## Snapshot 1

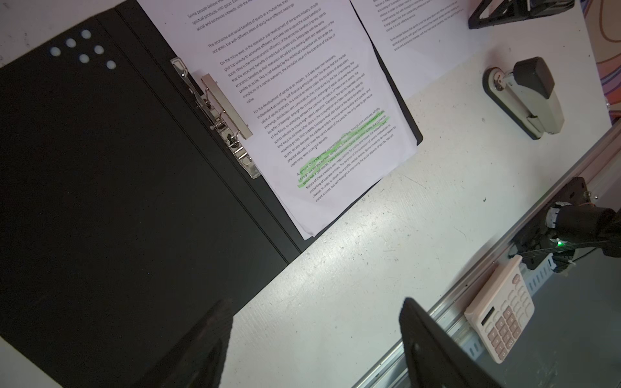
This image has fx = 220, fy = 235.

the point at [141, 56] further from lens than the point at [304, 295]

No.

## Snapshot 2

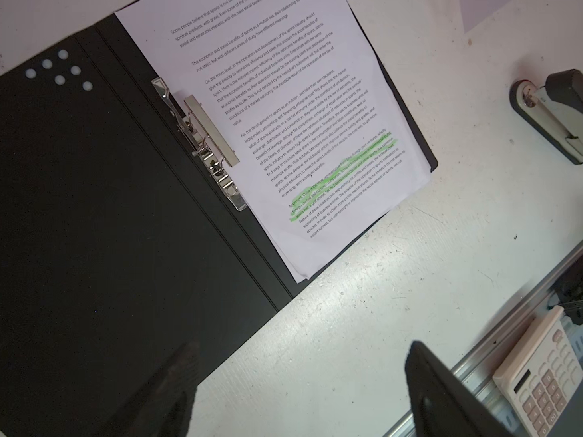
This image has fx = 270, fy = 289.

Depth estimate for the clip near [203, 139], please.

0.244m.

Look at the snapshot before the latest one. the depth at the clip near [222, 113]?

0.235m.

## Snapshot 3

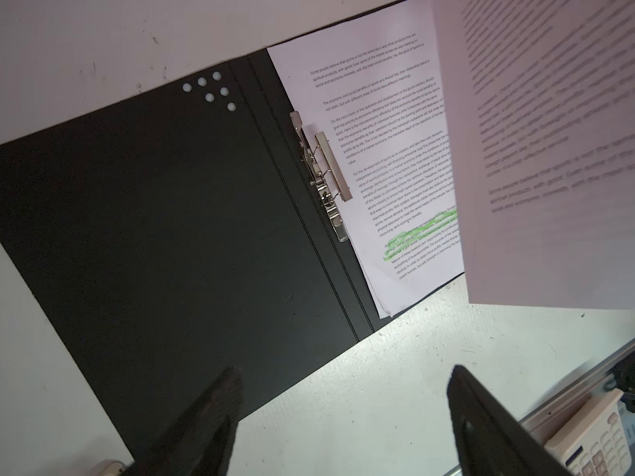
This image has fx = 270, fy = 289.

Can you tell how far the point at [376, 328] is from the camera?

0.300m.

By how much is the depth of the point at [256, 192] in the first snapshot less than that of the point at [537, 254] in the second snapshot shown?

0.117m.

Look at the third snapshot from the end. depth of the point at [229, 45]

0.240m.

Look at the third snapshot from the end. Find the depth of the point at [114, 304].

0.221m.

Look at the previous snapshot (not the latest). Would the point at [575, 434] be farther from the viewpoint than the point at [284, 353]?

Yes.

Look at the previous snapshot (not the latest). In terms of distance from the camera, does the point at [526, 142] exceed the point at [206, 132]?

Yes.

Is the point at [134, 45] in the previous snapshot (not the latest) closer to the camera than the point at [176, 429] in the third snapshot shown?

No.

